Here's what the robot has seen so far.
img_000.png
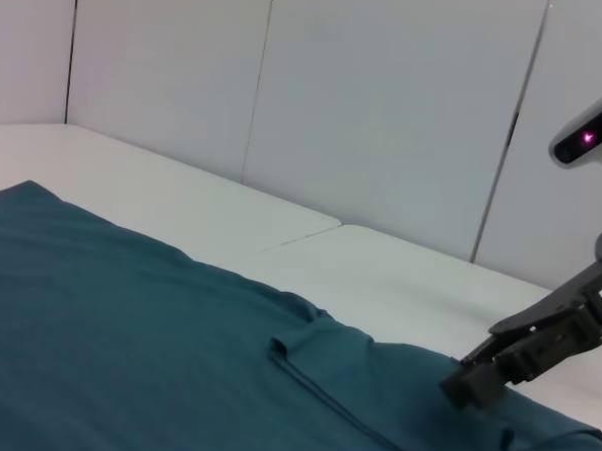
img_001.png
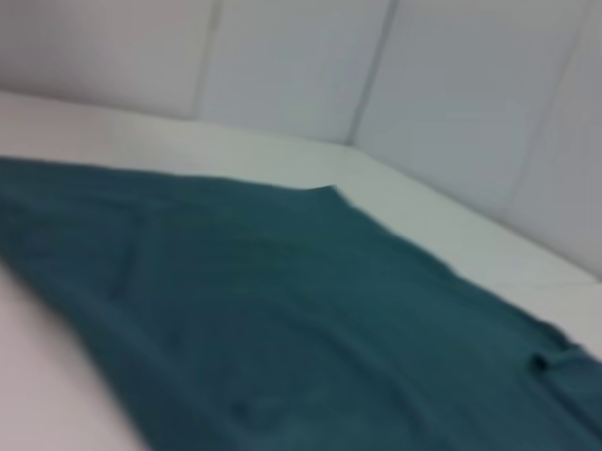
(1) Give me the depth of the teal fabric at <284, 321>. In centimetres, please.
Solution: 47.6 centimetres
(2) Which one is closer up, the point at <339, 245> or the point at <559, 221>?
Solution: the point at <339, 245>
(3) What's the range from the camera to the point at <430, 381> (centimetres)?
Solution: 46.0 centimetres
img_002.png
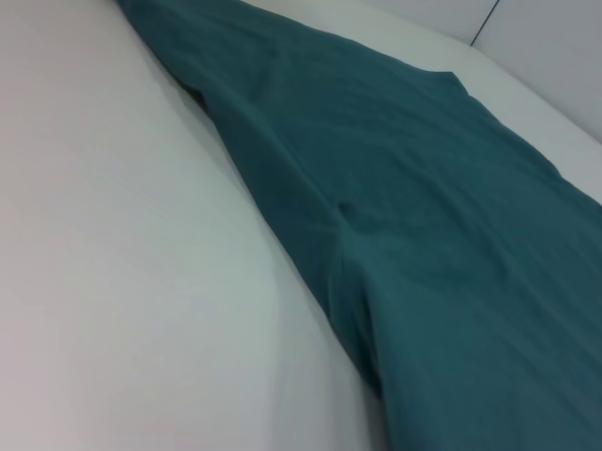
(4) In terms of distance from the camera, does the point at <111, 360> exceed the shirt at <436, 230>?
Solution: no
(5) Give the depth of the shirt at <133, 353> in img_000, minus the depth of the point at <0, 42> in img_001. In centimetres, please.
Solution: -40.6 centimetres
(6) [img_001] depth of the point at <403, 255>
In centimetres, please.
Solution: 72.1 centimetres
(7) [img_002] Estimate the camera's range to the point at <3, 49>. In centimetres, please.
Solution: 37.2 centimetres
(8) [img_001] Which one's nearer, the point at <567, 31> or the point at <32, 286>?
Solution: the point at <32, 286>
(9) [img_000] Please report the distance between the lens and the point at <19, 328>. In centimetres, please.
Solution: 43.5 centimetres
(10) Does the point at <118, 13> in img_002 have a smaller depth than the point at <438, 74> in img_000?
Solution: yes
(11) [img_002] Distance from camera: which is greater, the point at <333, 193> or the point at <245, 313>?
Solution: the point at <333, 193>
